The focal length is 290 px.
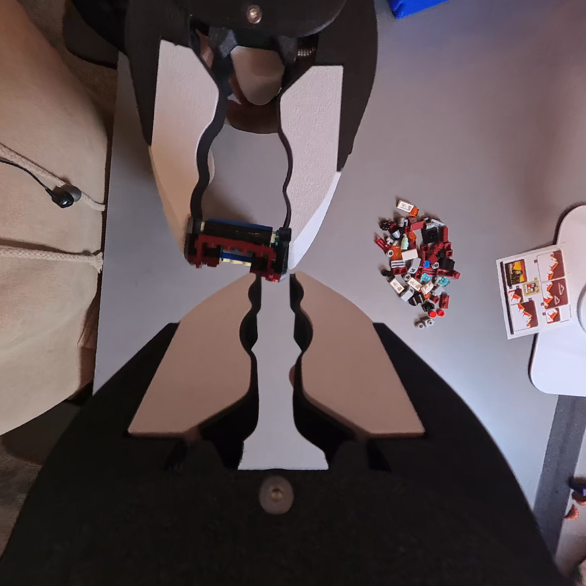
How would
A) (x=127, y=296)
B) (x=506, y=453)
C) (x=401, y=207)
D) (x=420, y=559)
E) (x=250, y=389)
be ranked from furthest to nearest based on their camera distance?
(x=506, y=453)
(x=401, y=207)
(x=127, y=296)
(x=250, y=389)
(x=420, y=559)

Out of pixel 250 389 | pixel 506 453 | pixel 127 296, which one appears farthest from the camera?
pixel 506 453

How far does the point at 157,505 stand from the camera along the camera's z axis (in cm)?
4.7

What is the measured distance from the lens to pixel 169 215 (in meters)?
0.145

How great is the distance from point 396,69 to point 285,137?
0.270 metres

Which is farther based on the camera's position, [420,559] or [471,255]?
[471,255]

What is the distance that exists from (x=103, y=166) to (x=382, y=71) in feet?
1.012

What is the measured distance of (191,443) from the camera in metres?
0.060

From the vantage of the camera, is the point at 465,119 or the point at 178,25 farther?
the point at 465,119

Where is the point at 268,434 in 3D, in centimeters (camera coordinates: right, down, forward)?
(-3.0, 16.9, 33.6)

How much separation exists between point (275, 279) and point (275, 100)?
0.102m

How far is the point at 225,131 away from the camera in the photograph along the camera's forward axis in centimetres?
29.5

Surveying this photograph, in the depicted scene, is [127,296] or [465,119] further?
[465,119]

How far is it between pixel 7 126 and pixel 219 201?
0.542 ft

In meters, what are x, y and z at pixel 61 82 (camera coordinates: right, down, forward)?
(-0.194, -0.175, 0.227)

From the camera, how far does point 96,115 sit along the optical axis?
271mm

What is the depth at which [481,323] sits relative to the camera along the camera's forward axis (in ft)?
1.169

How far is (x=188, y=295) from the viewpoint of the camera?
30.8cm

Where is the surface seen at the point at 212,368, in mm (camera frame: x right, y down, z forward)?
(-23, 21, 77)

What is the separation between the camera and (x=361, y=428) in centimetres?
6.5

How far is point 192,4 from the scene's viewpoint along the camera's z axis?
108 millimetres

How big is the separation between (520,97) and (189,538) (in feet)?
1.529

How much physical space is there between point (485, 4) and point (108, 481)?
490 mm
